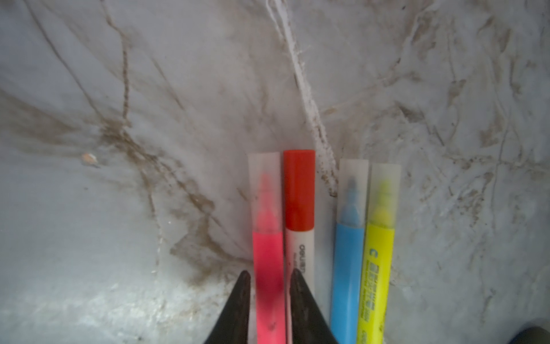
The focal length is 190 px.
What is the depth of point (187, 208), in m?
0.095
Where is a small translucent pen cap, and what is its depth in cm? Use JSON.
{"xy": [354, 167], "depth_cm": 10.7}
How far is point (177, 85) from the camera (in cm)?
8.8
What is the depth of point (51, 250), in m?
0.082
